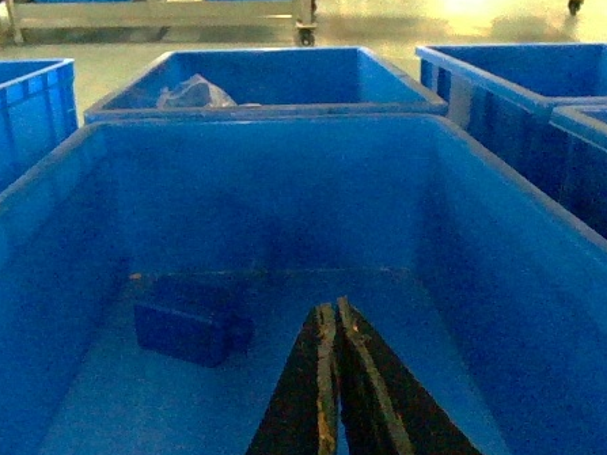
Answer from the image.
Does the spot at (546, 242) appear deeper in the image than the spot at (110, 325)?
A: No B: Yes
A
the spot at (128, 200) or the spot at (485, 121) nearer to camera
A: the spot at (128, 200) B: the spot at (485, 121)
A
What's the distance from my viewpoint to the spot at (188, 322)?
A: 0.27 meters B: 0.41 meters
B
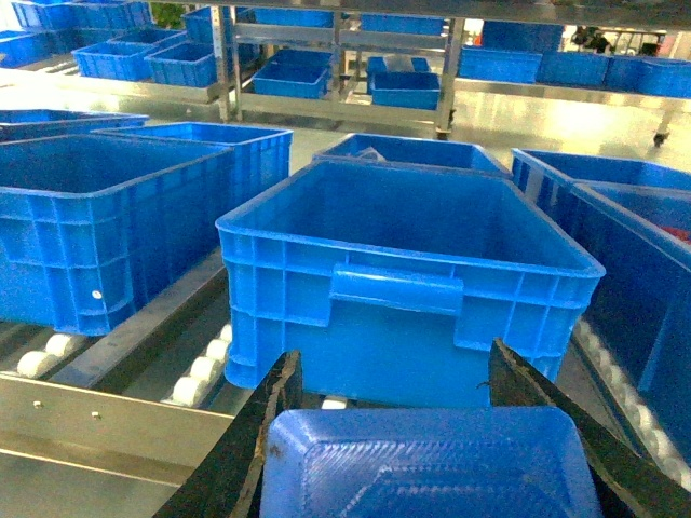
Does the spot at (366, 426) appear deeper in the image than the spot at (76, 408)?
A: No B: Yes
A
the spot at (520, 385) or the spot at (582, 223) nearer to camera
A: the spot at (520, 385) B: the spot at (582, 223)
A
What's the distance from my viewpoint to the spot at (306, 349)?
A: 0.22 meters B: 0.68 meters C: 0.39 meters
C
